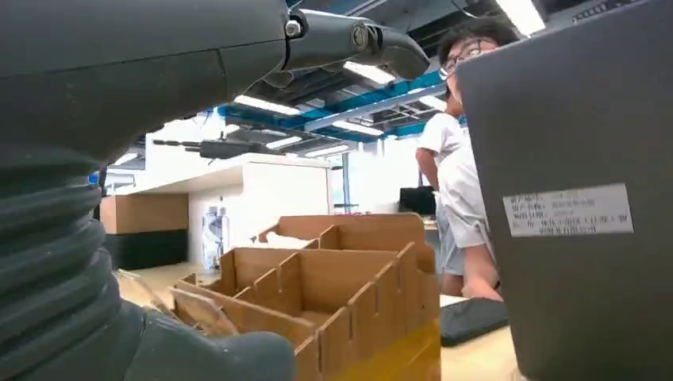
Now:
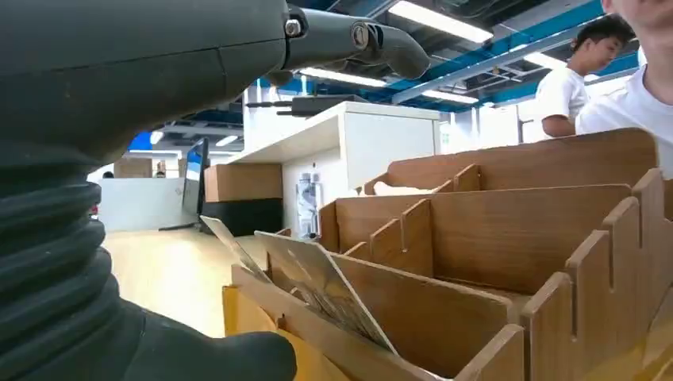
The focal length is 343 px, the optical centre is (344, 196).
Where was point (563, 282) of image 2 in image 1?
[343, 313]
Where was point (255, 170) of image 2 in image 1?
[158, 201]
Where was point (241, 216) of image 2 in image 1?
[141, 248]
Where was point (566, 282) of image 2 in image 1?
[344, 312]
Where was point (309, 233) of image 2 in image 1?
[214, 265]
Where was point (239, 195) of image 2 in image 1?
[139, 227]
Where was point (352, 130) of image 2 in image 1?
[254, 177]
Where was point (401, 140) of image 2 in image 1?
[299, 185]
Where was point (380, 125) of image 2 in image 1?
[280, 173]
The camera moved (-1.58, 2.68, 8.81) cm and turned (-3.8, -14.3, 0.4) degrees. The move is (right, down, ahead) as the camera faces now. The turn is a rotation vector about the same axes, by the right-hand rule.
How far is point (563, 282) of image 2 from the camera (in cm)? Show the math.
Same point in image 1: (343, 313)
Lens distortion: small
Without the rotation = (343, 313) rotated by (3.8, 14.3, -0.4) degrees = (430, 291)
Parallax in x = 430 - 563 = -133 px
Pixels from centre = 430 - 344 = 86 px
Depth = (focal length * move right - pixels from centre * move ahead) / parallax = (343 * (-1.58) - 86 * 8.81) / (-133) = (-541.94 - 757.66) / (-133) = -1299.6 / (-133) = 9.8 cm
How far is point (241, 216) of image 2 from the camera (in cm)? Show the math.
Same point in image 1: (141, 248)
Lens distortion: small
Without the rotation = (141, 248) rotated by (3.8, 14.3, -0.4) degrees = (245, 222)
Parallax in y = 222 - 216 = 6 px, too small to triangulate
Depth: about 106.5 cm
